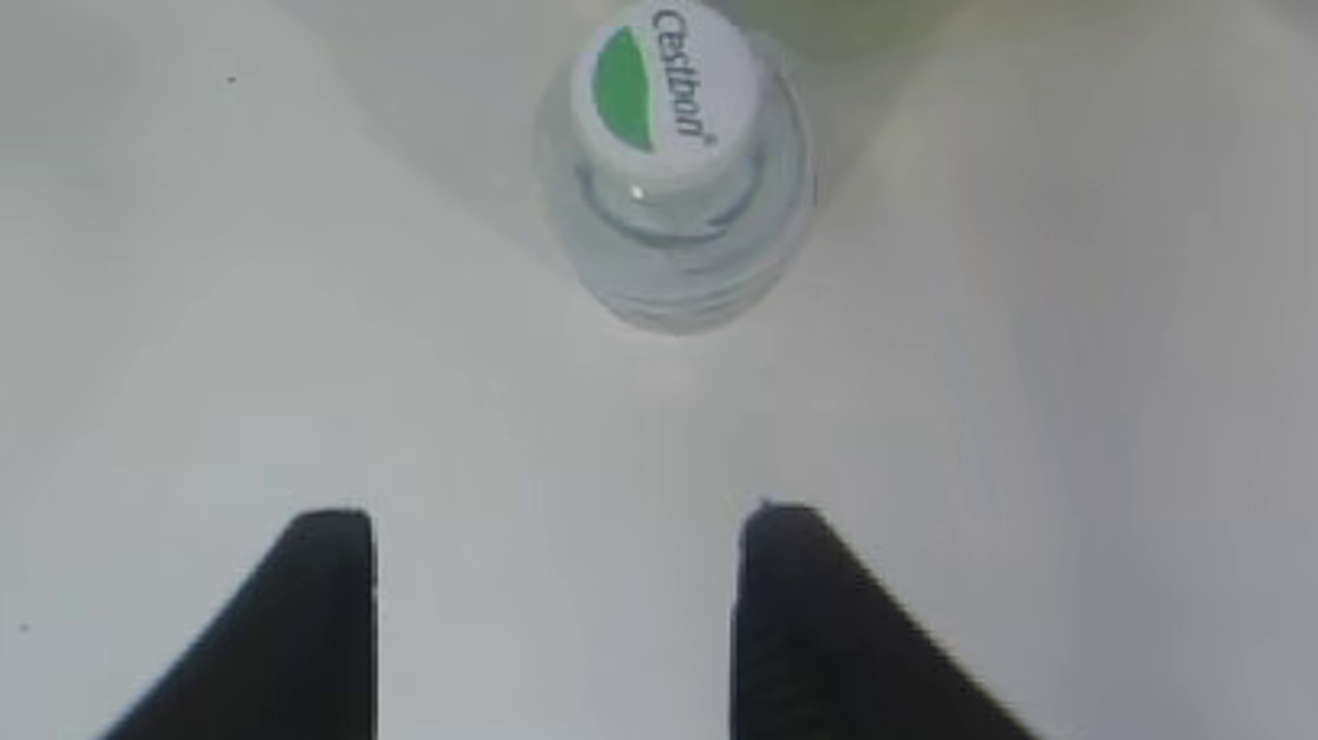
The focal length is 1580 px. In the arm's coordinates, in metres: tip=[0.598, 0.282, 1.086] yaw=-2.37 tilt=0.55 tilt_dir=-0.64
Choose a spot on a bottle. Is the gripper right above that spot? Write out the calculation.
Bottle: pixel (673, 159)
Going straight down, the gripper lands at: (645, 531)
Offset right in the image ≈ 0.009 m
Offset up in the image ≈ 0.064 m
Image right, in the arm's axes = (cos(yaw), sin(yaw)) = (cos(-2.37), sin(-2.37)) = (-0.717, -0.697)
Image up, in the arm's axes = (-sin(yaw), cos(yaw)) = (0.697, -0.717)
Move = offset right × image right + offset up × image up = 0.009 × (-0.717, -0.697) + 0.064 × (0.697, -0.717) = (0.038, -0.052) m
Goal = tip + move = (0.598, 0.282) + (0.038, -0.052) = (0.636, 0.230) m
Distance to move = √(0.038² + (-0.052)²) = 0.064 m
Lined up (within 0.02 m)? 0.064 ≥ 0.02, so no
